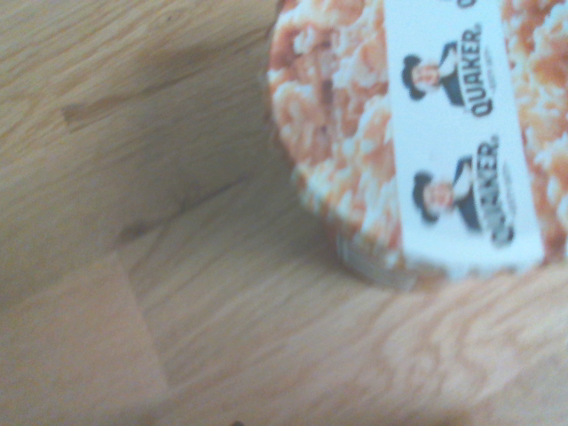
Estimate the distance that separates pixel (469, 187) and pixel (170, 284).
A) 5.0 in B) 1.5 in C) 2.7 in D) 9.1 in
Answer: A) 5.0 in
For this image, determine the depth of pixel (469, 187).
A) 4.1 in B) 2.2 in
Answer: A) 4.1 in
Who is nearer to the camera, pixel (411, 14) or pixel (170, 284)?
A) pixel (411, 14) B) pixel (170, 284)
Answer: A) pixel (411, 14)
